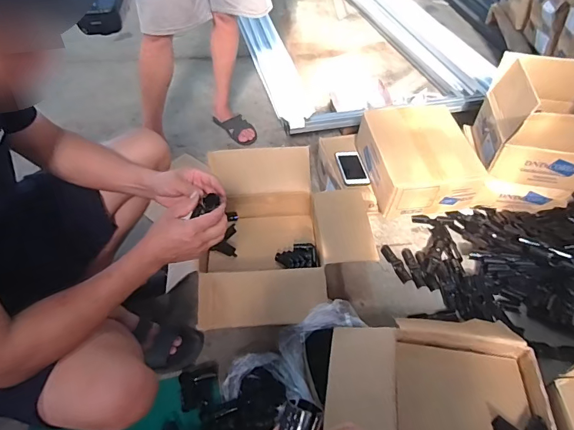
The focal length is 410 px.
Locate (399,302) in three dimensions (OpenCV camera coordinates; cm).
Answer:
(29.8, 23.1, 108.5)

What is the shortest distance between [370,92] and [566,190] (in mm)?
750

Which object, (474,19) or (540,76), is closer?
(540,76)

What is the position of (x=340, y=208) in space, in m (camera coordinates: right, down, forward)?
(0.146, -0.019, 1.126)

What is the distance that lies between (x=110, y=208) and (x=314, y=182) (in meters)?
0.712

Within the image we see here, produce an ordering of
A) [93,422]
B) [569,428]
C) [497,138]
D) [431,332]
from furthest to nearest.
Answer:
[497,138]
[431,332]
[569,428]
[93,422]

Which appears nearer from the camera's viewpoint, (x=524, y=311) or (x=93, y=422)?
(x=93, y=422)

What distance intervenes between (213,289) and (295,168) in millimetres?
431

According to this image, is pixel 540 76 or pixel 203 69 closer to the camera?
pixel 540 76

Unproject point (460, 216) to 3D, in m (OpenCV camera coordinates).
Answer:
(0.543, 0.005, 1.286)

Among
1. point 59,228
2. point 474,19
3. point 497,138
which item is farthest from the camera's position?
point 474,19

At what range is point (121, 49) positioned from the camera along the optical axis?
7.186 ft

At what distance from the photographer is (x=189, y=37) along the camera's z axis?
207.9cm

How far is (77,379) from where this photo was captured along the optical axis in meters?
0.577

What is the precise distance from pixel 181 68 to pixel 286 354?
1477 mm

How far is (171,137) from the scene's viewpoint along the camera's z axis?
1530 millimetres

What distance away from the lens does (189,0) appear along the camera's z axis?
1.215 m

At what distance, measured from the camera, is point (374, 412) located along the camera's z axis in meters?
0.781

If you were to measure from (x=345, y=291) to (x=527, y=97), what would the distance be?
0.721m

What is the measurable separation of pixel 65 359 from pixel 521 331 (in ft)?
3.229

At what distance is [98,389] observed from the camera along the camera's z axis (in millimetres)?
575

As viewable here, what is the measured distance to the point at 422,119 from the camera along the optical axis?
3.952 feet

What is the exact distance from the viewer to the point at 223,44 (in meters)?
1.408
